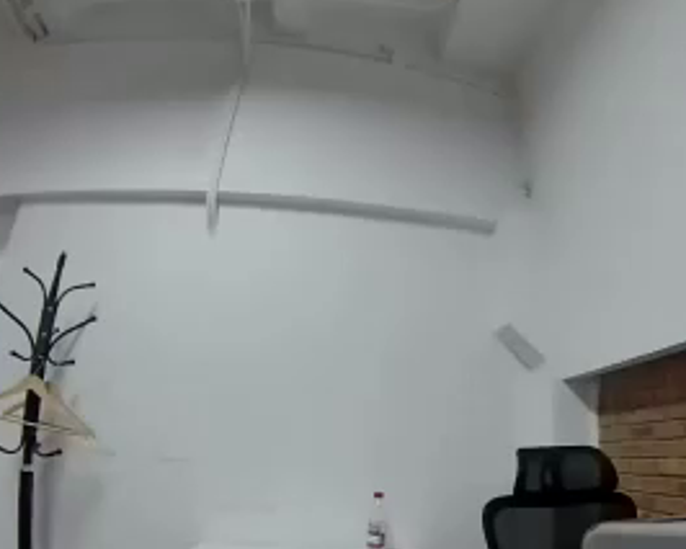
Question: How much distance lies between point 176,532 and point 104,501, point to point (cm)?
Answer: 33.0

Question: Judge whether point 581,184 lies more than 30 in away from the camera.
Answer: Yes.

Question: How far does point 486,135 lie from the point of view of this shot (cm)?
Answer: 197.7

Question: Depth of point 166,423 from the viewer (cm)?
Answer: 139.3

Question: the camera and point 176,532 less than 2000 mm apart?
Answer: Yes.

